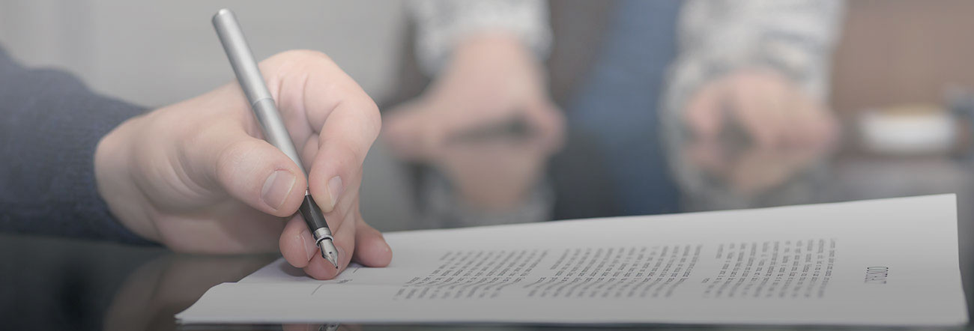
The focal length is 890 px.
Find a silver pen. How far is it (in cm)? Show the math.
Location: (270, 120)
Opposite edges: (219, 10), (336, 268)
Apparent span = √((336 − 219)² + (268 − 10)²) = 283 px
Physical span ≈ 11.7 cm
Depth = focal length × physical span / apparent span = 890 × 11.7 / 283 = 36.8 cm
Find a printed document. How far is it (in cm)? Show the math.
Location: (643, 271)
Opposite edges: (182, 311), (954, 259)
Apparent span = √((954 − 182)² + (311 − 259)²) = 774 px
Physical span ≈ 27.3 cm
Depth = focal length × physical span / apparent span = 890 × 27.3 / 774 = 31.4 cm
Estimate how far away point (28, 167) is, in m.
0.482
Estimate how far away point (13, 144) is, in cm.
48.8
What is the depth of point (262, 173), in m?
0.319
